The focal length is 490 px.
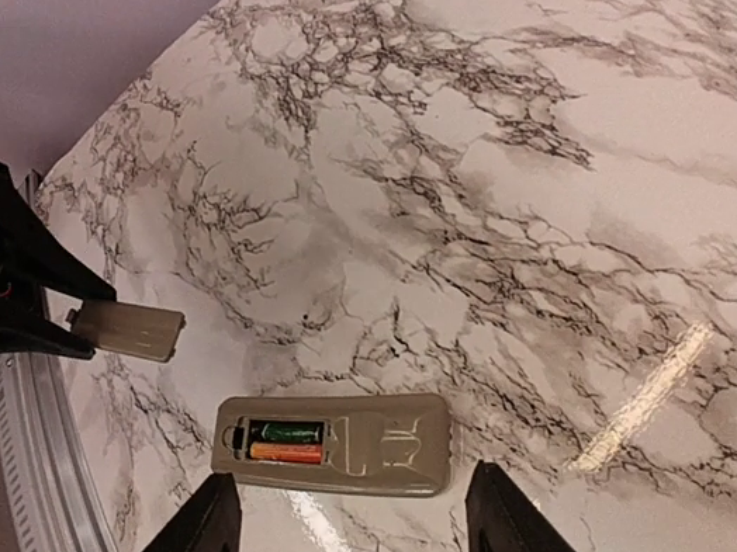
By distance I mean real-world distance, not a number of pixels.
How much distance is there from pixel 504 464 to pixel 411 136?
0.210 m

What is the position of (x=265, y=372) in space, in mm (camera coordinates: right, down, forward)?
(-61, 58, 279)

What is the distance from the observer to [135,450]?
293mm

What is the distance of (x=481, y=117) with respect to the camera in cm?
29.4

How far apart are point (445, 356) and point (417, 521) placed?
83mm

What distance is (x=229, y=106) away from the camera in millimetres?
419

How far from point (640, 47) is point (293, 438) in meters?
0.322

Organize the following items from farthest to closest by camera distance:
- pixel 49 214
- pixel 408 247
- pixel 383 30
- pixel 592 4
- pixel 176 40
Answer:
pixel 176 40 → pixel 49 214 → pixel 383 30 → pixel 592 4 → pixel 408 247

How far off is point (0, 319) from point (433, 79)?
0.999 feet

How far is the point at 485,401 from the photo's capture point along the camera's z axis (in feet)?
0.727

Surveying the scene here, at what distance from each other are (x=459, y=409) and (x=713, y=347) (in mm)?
126

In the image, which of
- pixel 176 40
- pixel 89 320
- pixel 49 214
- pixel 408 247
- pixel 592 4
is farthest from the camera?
pixel 176 40

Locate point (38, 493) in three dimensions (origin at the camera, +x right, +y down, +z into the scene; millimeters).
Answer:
(-272, 188, 313)

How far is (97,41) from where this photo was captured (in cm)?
54.2

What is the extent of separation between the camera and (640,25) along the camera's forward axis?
27.2cm

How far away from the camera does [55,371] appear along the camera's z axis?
36.7 cm

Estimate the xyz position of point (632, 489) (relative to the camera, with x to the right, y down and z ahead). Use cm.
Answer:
(11.5, 9.4, 17.6)

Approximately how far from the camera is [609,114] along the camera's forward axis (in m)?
0.256

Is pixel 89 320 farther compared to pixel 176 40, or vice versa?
pixel 176 40

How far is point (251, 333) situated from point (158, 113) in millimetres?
327

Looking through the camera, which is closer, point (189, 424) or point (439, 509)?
point (439, 509)

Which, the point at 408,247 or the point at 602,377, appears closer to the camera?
the point at 602,377

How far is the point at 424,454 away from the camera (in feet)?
0.665
